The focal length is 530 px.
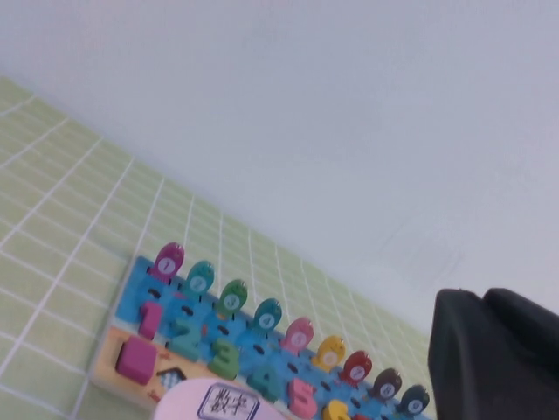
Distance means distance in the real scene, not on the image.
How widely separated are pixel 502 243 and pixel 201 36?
56.4cm

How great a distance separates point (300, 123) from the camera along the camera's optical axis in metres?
0.759

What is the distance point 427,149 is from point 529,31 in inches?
8.17

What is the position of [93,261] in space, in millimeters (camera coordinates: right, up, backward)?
(-162, -39, -463)

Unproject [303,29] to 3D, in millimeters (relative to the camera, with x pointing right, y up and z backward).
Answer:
(30, 249, -712)

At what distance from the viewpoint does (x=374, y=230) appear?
2.733 ft

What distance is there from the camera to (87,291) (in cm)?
42.2

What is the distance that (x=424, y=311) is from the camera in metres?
0.896

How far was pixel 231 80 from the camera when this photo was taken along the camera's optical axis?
0.728 metres

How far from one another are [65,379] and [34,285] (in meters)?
0.088

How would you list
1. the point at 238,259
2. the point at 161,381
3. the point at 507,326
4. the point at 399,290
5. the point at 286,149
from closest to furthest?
1. the point at 507,326
2. the point at 161,381
3. the point at 238,259
4. the point at 286,149
5. the point at 399,290

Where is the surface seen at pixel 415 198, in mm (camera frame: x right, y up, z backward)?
(207, 27, -820)

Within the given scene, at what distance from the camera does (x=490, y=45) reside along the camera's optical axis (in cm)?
74.4

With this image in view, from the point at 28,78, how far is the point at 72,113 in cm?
6.9

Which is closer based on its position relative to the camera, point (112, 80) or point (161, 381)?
point (161, 381)

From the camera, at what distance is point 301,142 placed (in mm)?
769

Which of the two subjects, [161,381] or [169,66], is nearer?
[161,381]

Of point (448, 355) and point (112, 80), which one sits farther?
point (112, 80)

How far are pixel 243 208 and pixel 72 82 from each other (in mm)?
289

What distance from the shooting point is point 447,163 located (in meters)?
0.803

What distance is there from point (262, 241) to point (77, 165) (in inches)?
11.30

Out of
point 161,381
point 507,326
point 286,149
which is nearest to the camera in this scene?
point 507,326

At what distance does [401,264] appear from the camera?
0.861 metres
